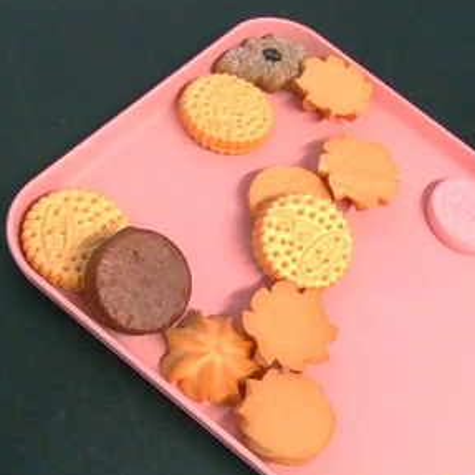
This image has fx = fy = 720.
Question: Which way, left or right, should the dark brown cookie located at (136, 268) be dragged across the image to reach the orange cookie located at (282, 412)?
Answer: right

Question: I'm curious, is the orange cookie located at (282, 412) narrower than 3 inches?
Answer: yes

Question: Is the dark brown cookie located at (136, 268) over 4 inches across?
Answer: no

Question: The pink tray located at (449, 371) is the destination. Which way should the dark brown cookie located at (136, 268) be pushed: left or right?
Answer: right

